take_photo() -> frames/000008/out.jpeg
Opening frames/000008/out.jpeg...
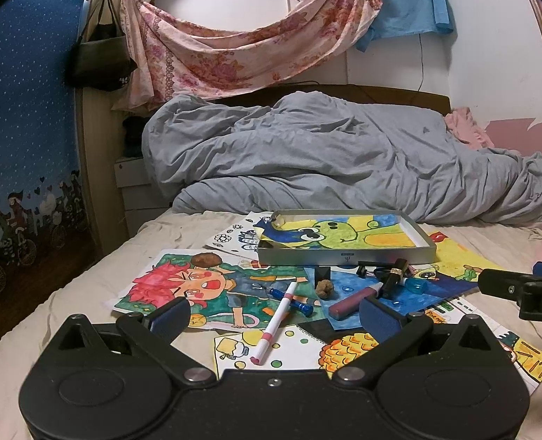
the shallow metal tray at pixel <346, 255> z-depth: 18.0 in
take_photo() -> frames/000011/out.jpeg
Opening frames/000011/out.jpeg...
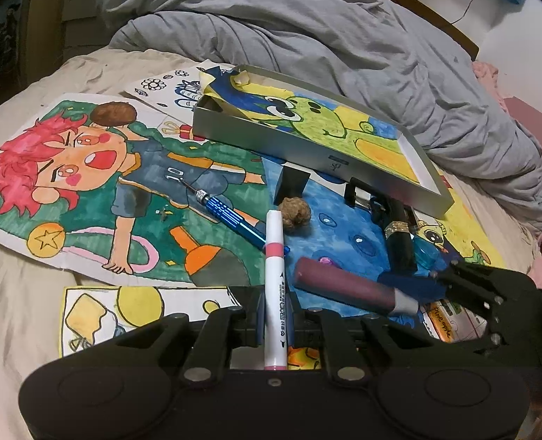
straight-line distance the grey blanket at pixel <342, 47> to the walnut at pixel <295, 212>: 17.4 in
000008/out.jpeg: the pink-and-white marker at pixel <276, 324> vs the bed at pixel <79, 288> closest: the pink-and-white marker
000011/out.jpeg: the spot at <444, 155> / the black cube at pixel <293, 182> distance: 16.9 in
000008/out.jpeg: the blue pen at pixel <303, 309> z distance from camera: 13.5 in
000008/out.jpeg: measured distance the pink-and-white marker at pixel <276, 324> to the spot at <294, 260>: 7.2 in
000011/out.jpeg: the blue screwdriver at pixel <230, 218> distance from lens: 7.9 in
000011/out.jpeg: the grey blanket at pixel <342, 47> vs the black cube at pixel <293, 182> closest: the black cube
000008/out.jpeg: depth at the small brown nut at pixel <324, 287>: 14.5 in
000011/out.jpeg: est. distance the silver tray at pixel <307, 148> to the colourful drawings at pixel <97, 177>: 8.2 in
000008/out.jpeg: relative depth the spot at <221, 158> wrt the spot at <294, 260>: 14.5 in
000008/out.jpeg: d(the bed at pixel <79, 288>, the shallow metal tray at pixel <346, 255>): 20.2 in
